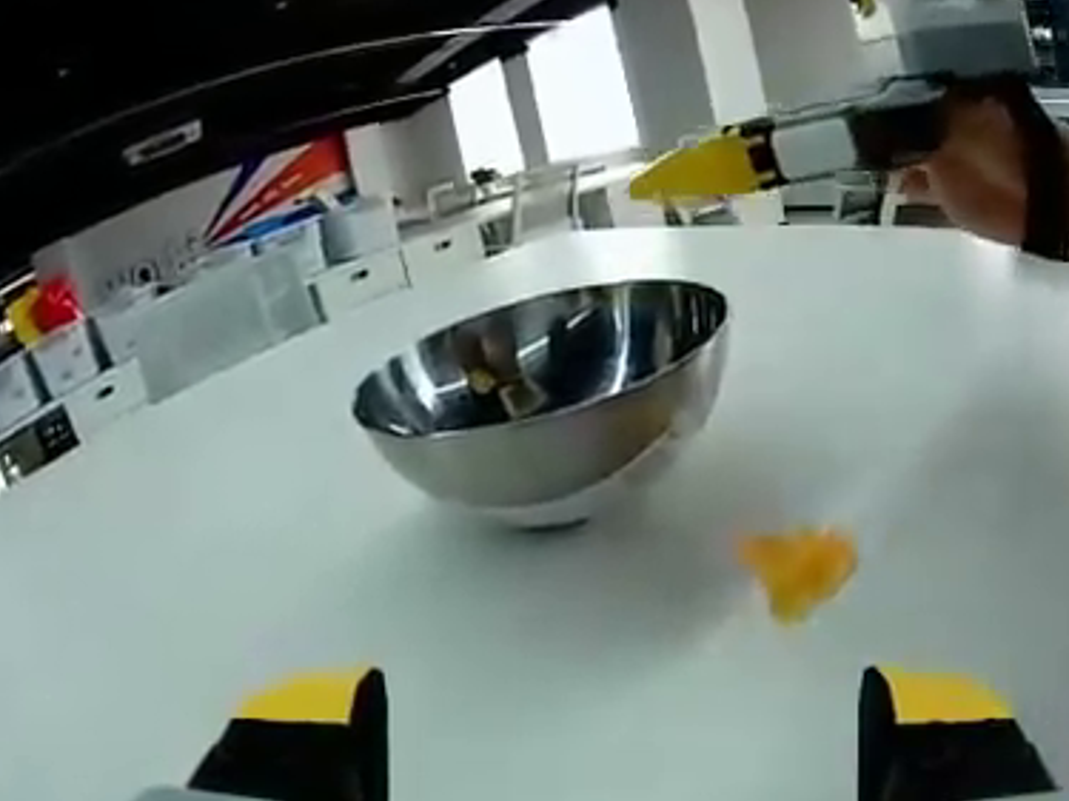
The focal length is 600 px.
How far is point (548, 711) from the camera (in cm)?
20.1
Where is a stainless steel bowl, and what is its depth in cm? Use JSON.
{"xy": [580, 417], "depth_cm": 22.9}
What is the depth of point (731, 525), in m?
0.286
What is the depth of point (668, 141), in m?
4.248
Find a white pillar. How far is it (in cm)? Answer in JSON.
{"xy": [679, 12], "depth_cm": 367.0}
